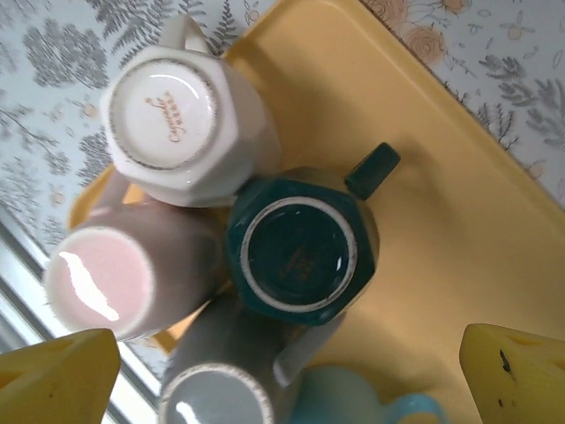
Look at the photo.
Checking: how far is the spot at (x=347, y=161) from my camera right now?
24.7 centimetres
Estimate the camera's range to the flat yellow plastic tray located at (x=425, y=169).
24.3 centimetres
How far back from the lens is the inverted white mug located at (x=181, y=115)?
14.3 centimetres
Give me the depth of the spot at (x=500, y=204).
24.0 centimetres
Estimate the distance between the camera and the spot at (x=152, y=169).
14.3 centimetres
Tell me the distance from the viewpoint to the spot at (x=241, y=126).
14.6 centimetres
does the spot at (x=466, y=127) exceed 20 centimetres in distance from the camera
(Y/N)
Y
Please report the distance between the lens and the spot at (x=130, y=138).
14.4 centimetres
